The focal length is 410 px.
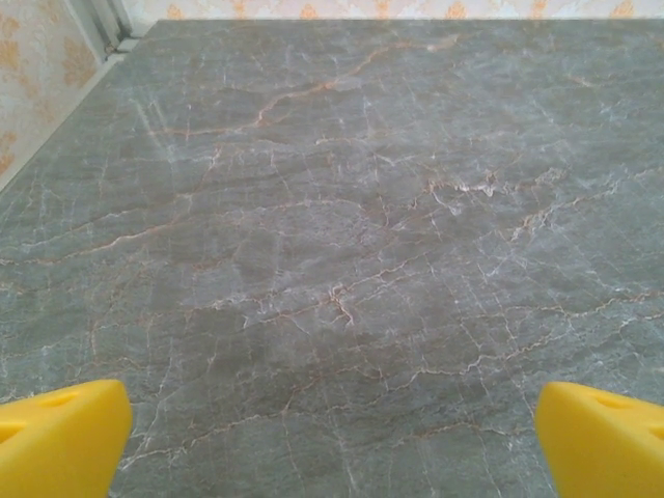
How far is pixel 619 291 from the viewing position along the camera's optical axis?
0.186 m

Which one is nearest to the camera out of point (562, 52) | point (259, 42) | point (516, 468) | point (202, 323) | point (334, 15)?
point (516, 468)

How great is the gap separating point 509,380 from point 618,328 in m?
0.056

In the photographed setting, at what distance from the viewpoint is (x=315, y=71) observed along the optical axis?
0.323 metres

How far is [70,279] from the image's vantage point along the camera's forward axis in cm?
21.4

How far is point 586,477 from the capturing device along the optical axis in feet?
0.256

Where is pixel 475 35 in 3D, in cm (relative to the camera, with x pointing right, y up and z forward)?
(12.5, 18.0, 34.1)

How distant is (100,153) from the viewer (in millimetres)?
279

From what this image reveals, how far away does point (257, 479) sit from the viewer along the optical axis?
0.150m

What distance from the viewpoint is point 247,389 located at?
171mm

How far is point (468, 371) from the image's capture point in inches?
6.65

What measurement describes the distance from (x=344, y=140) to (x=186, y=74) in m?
0.163

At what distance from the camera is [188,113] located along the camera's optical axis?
0.300 m

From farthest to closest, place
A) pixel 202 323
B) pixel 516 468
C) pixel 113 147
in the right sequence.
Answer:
pixel 113 147 → pixel 202 323 → pixel 516 468

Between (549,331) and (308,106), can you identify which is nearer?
(549,331)

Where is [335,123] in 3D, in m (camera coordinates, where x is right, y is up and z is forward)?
(0.006, 0.086, 0.278)

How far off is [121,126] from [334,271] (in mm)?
206

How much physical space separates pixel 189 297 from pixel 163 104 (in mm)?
183

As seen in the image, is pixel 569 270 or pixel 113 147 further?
pixel 113 147

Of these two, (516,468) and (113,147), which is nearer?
(516,468)

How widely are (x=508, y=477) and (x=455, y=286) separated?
0.081 meters

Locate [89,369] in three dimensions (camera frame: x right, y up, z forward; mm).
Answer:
(-106, -54, 182)

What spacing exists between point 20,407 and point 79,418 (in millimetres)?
11
